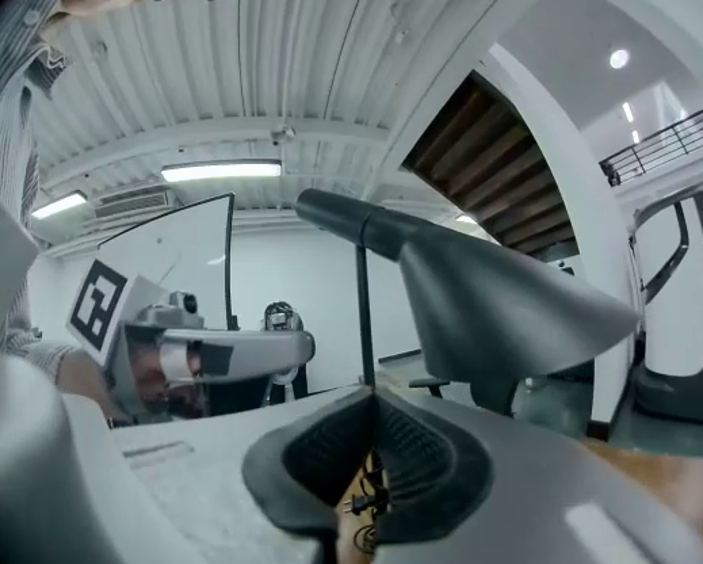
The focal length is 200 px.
* **point (344,273) depth:** 3.3 m
* **farther from lens, point (289,252) or point (279,178):** point (289,252)
* **depth of point (287,275):** 3.1 m
* **Euclidean point (359,368)–point (279,178):** 3.0 m
* **point (249,300) / point (289,252) distance:** 0.9 m
* **distance from camera to point (249,300):** 2.9 m
* **point (262,202) observed depth:** 2.9 m
* **true distance point (262,202) to point (344,273):** 1.7 m
